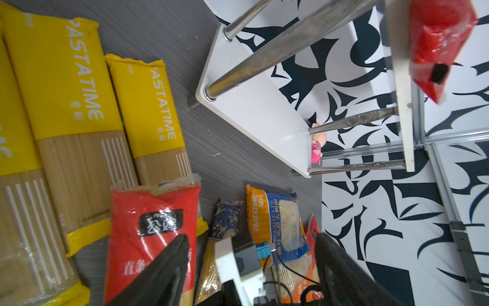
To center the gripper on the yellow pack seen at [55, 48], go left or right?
Left.
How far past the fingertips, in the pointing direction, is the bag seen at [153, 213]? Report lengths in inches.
Around 2.4 inches.
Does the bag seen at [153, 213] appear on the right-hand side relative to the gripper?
No.
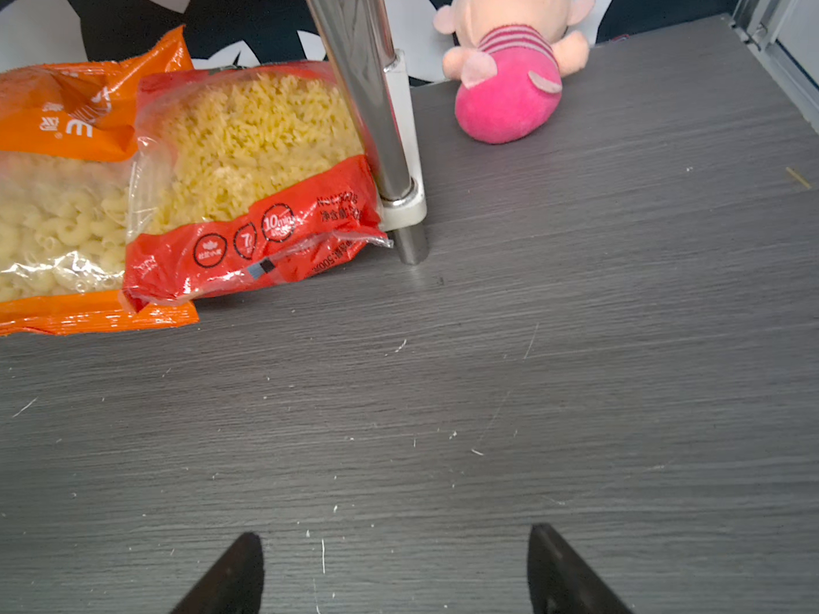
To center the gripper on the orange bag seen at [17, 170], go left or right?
Left.
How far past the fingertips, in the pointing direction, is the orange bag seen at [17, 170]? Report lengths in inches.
Around 9.1 inches.
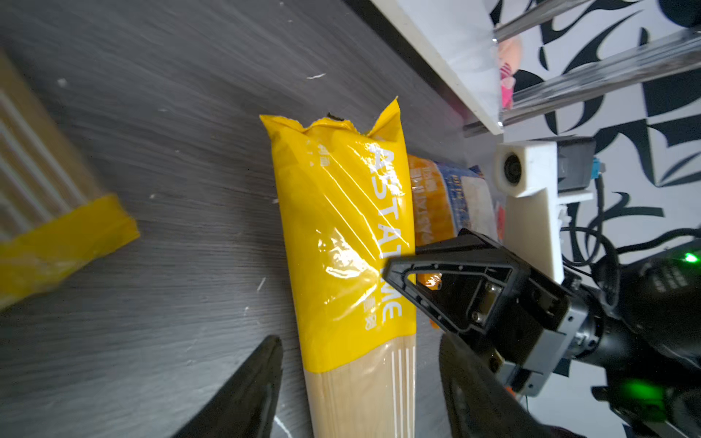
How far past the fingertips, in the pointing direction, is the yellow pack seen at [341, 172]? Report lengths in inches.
Around 2.7 inches.
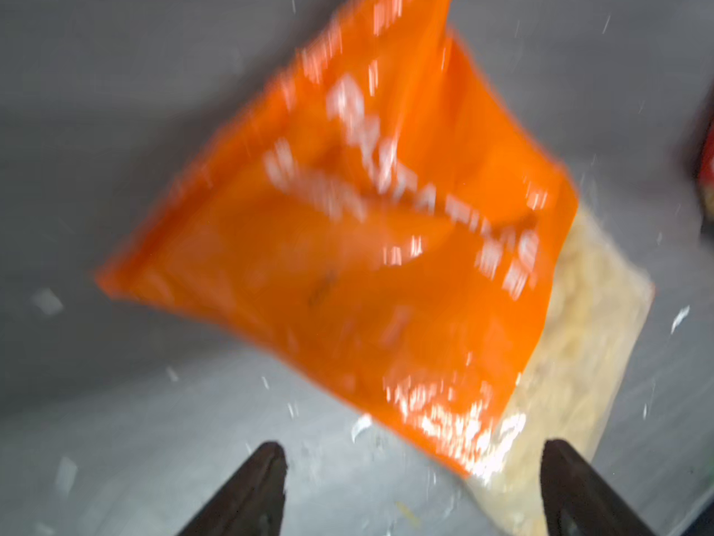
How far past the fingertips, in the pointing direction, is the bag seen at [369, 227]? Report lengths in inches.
Around 3.2 inches.
